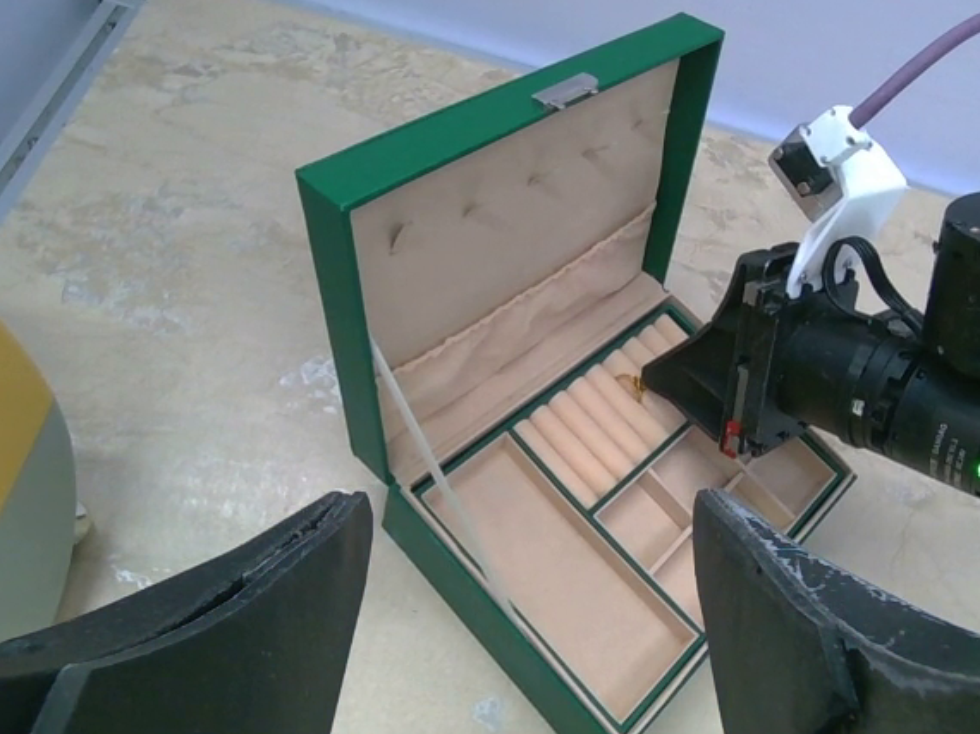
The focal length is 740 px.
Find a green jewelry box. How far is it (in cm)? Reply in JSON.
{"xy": [494, 215], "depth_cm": 34.1}
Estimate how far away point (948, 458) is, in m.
0.295
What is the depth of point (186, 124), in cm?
52.6
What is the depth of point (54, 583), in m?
0.326
